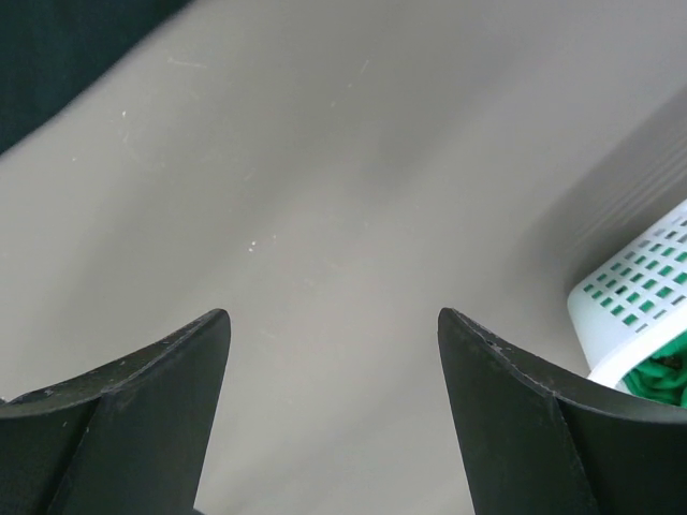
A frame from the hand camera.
Camera-to-pixel (253, 203) range (mm)? Answer in a sentence.

From the lens, pixel (253, 203) is about 270 millimetres away.

whats closer to the camera pixel (221, 467) or pixel (627, 93)
Answer in a sentence.

Comparing pixel (221, 467) with pixel (627, 93), the nearer to the camera is pixel (627, 93).

Distance from pixel (627, 93) to pixel (615, 65) (mm)? Answer in a sentence.

The Euclidean distance from pixel (615, 65) to pixel (627, 93) measures 19 millimetres.

how much farther is pixel (86, 251) compared to pixel (615, 65)
Give it in mm. Answer in a sentence.

Depth-wise, pixel (86, 251) exceeds pixel (615, 65) by 42 millimetres.

How much distance separates the camera from pixel (301, 267) (mm)? Answer in a sentence.

The camera depth at pixel (301, 267) is 288 millimetres.

